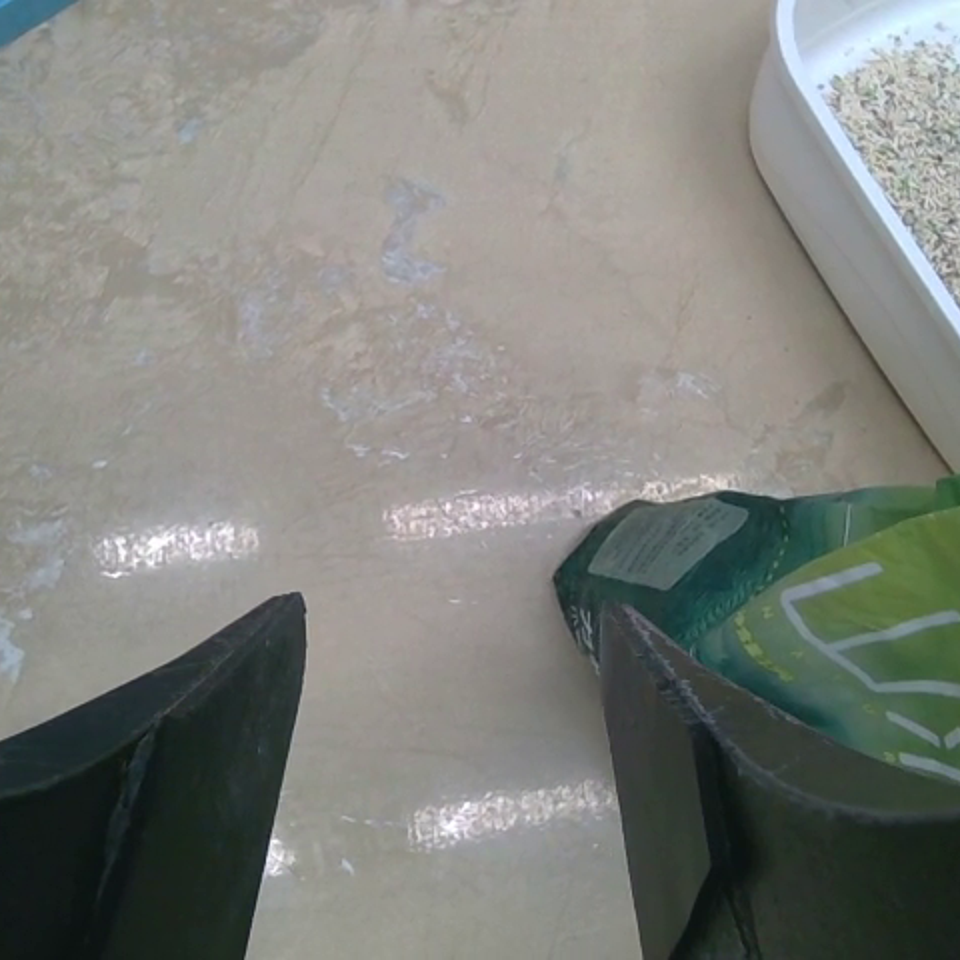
With respect to the camera, is the green bag seen at 933,625 moved farther or closer when it's brought to the litter box seen at 871,261?
(1) farther
(2) closer
Answer:
1
Is the green bag seen at 933,625 down or up from the litter box seen at 871,261 as it appears in the image?
(1) up
(2) down
Answer:
2
Sideways direction to move the gripper away from the litter box seen at 871,261?
(1) right
(2) left
Answer:
2
